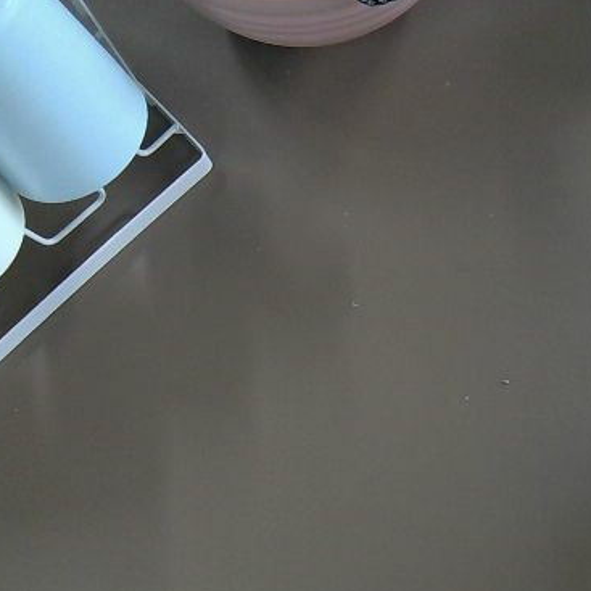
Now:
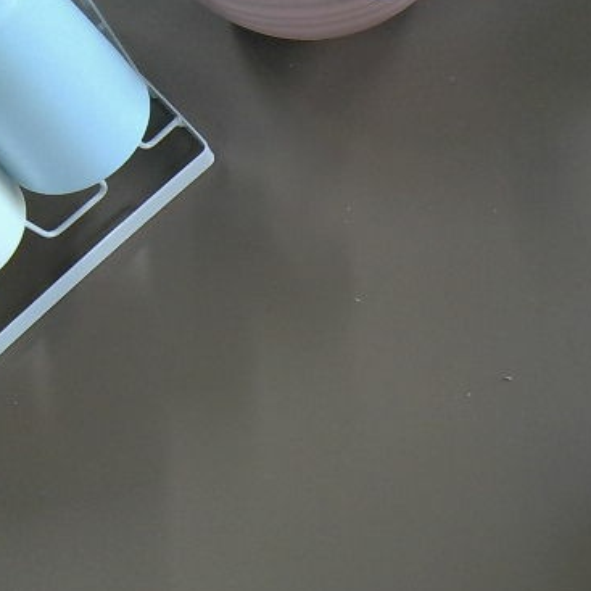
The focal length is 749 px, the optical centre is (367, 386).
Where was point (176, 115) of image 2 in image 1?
[173, 122]
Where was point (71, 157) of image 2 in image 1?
[70, 165]
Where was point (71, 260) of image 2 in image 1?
[70, 267]
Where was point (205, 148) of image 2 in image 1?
[202, 155]
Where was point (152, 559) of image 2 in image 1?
[152, 565]
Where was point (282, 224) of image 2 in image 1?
[280, 230]
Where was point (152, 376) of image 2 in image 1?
[151, 382]
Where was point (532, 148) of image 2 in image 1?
[528, 153]
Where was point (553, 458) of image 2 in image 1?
[551, 461]
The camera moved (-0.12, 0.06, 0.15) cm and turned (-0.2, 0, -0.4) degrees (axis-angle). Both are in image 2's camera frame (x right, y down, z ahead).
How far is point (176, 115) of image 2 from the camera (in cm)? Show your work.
Same point in image 1: (173, 122)
Lens distortion: small
Corrected for the turn = (173, 122) rotated by (0.2, 0, 0.4) degrees = (175, 118)
Shift in y = 118 - 115 = 3 px, too small to triangulate
Estimated depth ≈ 41.7 cm
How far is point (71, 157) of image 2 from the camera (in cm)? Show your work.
Same point in image 1: (70, 165)
Lens distortion: small
Corrected for the turn = (70, 165) rotated by (0.2, 0, 0.4) degrees = (71, 160)
Shift in y = 160 - 157 = 3 px, too small to triangulate
Estimated depth ≈ 31.7 cm
